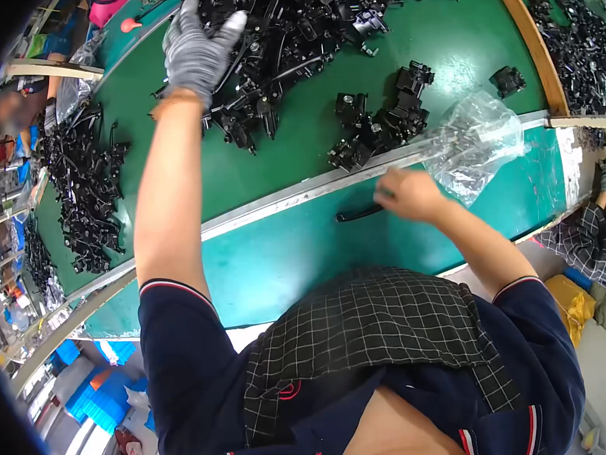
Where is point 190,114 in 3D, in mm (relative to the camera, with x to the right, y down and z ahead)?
(-119, -113, 207)

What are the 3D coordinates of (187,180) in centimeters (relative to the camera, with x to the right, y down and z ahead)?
(-11.9, -4.6, 22.1)

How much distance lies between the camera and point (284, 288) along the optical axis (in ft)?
1.856

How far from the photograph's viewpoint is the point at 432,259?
0.472 meters

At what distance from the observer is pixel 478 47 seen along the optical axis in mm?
314

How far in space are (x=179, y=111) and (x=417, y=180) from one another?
1.103ft

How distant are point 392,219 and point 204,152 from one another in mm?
429

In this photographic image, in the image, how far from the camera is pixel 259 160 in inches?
18.77

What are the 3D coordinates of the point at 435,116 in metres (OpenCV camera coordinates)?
(0.260, -0.226, 0.391)

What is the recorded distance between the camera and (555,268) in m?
1.091

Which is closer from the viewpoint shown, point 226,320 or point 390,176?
point 390,176

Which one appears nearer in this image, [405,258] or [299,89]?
[299,89]

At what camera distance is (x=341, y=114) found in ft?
1.296

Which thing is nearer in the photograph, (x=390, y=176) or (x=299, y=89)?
(x=390, y=176)

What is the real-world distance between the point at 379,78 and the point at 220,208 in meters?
0.436

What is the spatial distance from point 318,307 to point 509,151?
436 mm

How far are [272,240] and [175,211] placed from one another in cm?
32.8

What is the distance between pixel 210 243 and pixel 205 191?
5.04 inches

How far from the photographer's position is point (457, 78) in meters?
0.357

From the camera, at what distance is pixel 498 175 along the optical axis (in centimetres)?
39.5

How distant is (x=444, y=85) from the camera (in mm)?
368
